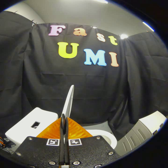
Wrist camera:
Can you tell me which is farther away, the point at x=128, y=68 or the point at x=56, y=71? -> The point at x=128, y=68
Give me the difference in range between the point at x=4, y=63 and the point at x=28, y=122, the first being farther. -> Around 220 mm
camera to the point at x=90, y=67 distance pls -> Around 1182 mm
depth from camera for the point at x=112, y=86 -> Around 1268 mm
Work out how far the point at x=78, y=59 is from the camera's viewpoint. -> Around 1149 mm
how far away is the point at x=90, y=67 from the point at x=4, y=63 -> Around 1198 mm
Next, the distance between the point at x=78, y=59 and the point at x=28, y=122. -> Around 1133 mm
